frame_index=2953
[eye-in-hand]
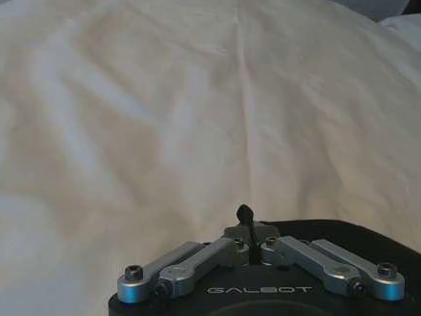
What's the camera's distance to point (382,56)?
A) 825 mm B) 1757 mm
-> A) 825 mm
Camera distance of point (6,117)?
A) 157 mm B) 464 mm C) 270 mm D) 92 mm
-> C) 270 mm
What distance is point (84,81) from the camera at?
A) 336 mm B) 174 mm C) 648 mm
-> A) 336 mm
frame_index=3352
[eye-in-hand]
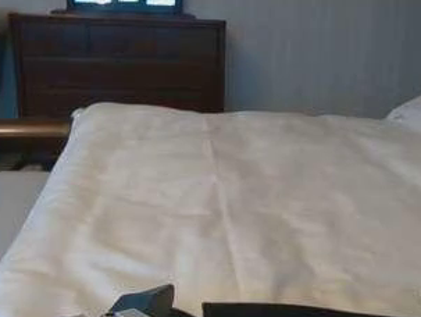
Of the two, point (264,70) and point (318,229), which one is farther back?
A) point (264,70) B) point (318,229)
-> A) point (264,70)
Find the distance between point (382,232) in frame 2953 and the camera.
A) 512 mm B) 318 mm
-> B) 318 mm
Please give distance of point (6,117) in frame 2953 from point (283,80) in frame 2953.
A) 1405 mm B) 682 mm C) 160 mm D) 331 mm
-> D) 331 mm
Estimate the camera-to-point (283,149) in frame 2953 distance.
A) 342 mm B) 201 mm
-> A) 342 mm
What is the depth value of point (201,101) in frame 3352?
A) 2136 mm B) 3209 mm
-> B) 3209 mm
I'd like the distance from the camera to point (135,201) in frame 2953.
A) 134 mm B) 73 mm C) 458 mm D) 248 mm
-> D) 248 mm
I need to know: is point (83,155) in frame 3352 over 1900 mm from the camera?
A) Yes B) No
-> B) No
